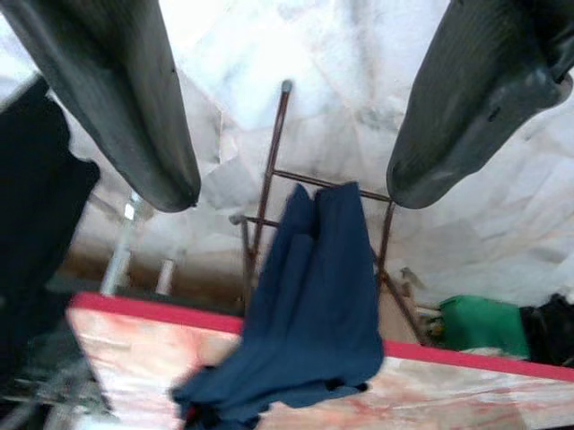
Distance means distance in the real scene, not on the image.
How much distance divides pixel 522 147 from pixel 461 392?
0.83m

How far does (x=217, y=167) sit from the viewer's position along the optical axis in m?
1.17

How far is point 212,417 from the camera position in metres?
0.49

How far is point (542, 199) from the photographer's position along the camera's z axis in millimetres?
1194

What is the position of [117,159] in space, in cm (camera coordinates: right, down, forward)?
(-3.6, -1.3, 7.6)

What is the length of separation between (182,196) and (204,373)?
356mm

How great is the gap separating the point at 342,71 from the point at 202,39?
0.35 m

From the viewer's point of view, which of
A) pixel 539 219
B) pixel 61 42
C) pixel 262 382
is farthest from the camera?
pixel 539 219

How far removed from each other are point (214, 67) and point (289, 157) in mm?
344

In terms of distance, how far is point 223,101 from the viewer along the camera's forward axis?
975 mm

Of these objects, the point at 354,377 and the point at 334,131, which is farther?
the point at 334,131

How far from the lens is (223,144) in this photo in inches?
43.24

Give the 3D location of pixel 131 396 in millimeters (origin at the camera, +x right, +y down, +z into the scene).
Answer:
(-218, 246, 497)

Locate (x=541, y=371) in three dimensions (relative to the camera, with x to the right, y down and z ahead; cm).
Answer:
(32.9, 19.5, 45.7)

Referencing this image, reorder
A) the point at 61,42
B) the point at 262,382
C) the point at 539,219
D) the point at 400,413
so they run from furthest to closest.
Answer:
the point at 539,219 → the point at 400,413 → the point at 262,382 → the point at 61,42

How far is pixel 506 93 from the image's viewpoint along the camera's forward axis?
90 millimetres

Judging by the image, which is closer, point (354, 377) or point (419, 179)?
point (419, 179)

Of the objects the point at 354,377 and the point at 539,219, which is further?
the point at 539,219

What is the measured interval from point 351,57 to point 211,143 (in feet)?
1.59

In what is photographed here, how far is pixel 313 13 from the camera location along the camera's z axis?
2.581 ft

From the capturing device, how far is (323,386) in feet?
1.42

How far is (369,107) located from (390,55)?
5.77 inches

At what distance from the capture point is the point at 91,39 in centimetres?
7.8
